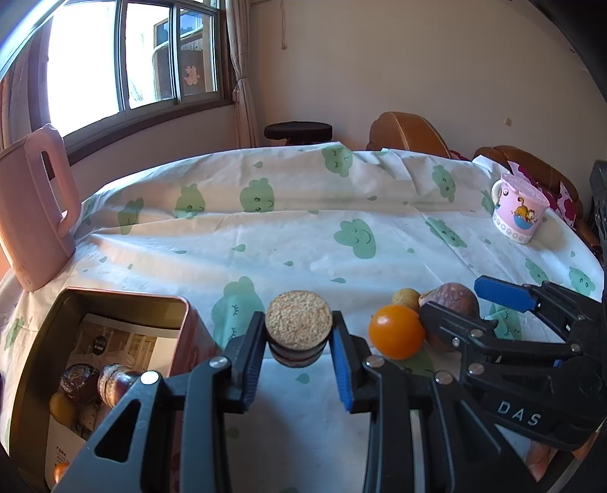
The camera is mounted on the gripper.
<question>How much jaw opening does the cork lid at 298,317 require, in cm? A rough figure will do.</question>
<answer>Roughly 3 centimetres</answer>
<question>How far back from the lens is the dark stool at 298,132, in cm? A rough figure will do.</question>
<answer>Roughly 170 centimetres</answer>
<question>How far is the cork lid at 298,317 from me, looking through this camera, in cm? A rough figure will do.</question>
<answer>Roughly 11 centimetres</answer>
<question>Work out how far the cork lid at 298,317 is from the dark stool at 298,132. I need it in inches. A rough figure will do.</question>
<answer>Roughly 76 inches</answer>
